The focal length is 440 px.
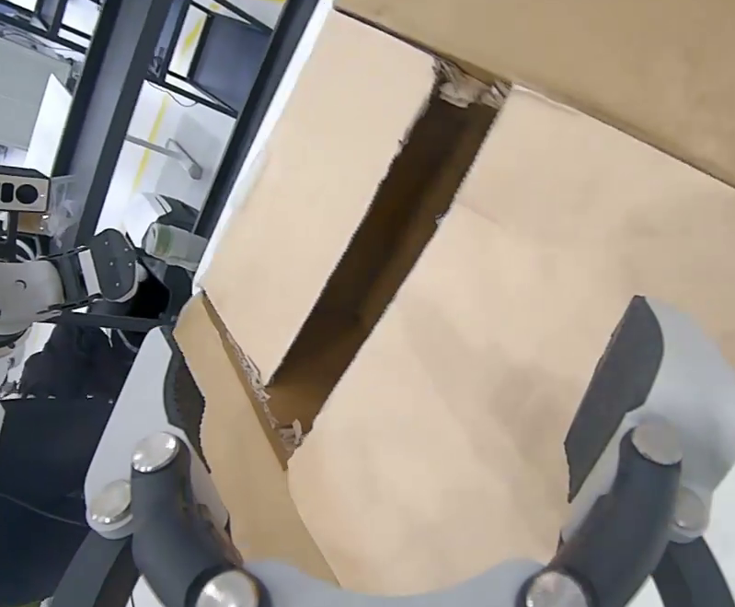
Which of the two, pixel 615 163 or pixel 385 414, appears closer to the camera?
pixel 615 163

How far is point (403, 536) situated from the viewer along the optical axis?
0.693ft

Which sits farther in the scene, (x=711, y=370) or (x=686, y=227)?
(x=686, y=227)

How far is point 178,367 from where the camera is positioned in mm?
101

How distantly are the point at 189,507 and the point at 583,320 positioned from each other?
0.455 ft

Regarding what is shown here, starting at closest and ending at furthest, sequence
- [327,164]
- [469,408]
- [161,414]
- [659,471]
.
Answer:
[659,471] < [161,414] < [469,408] < [327,164]

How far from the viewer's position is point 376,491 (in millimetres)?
223

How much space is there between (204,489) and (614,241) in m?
0.146

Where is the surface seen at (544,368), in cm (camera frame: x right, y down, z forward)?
(6.8, 2.7, 16.8)

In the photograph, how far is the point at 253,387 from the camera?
0.312 metres

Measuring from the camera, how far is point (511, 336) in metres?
0.178

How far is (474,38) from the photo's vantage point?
0.642 ft

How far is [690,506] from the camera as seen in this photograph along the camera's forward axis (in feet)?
0.225

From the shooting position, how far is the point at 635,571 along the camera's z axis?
0.058 metres

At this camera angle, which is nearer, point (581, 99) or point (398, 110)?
point (581, 99)

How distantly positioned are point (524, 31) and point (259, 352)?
245 millimetres

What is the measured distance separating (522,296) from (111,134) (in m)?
0.707

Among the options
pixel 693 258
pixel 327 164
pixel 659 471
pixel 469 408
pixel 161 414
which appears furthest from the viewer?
pixel 327 164

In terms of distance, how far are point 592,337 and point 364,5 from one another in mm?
230

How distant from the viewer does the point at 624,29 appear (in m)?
0.144

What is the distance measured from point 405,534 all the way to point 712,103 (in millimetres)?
213

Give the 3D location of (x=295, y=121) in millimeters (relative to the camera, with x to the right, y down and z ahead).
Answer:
(-49, -120, 298)

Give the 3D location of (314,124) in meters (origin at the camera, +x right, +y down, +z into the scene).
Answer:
(-0.035, -0.112, 0.285)
